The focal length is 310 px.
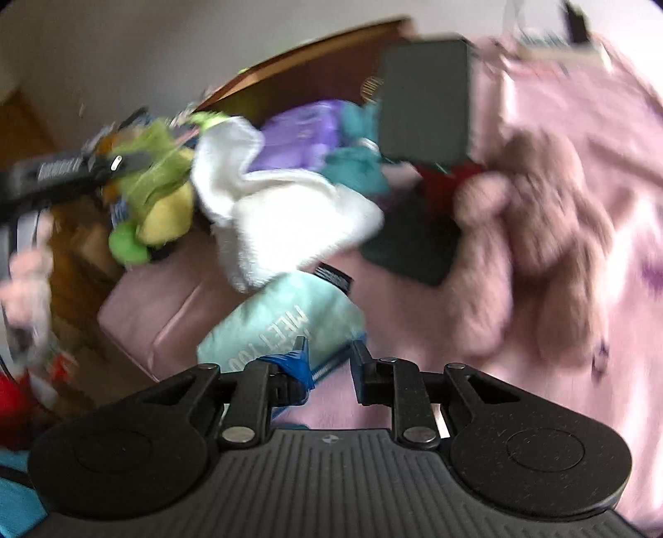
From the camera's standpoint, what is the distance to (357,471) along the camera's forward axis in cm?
4.6

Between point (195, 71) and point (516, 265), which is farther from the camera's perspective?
point (195, 71)

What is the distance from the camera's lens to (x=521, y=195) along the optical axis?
141mm

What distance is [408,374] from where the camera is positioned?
8.5 cm

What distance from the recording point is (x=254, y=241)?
0.188 meters

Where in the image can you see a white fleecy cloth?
[286,206]

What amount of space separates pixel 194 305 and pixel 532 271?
0.256 metres

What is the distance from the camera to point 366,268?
210mm

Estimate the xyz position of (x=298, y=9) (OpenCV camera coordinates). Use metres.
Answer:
(-0.077, -0.673, 0.567)

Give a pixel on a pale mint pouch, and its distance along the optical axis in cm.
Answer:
(286, 323), 16.5 cm

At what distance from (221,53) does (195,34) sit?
125mm

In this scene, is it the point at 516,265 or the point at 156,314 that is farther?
the point at 156,314

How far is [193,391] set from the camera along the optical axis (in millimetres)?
70

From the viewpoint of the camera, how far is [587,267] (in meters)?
0.103

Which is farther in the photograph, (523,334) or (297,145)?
(297,145)

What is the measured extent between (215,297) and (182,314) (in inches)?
1.50

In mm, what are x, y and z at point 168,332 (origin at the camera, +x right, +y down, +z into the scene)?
(-142, 53, 245)

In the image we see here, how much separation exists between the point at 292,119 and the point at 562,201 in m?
0.269

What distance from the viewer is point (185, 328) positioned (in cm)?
24.0
